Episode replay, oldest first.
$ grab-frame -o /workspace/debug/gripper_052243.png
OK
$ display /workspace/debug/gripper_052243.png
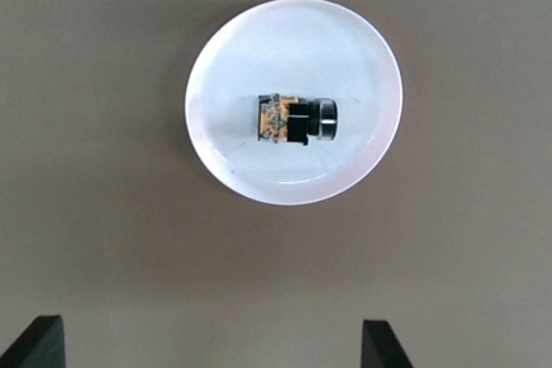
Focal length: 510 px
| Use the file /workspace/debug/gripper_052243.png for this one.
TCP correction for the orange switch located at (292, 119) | Right by 4.7cm / up by 5.3cm |
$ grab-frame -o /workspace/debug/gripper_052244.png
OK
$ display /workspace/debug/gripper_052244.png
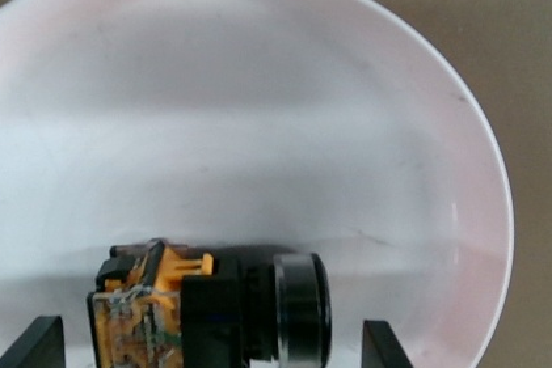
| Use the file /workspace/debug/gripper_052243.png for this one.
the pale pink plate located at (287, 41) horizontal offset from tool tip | Right by 4.3cm |
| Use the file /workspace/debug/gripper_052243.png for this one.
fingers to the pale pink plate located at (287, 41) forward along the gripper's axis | 26.6cm |
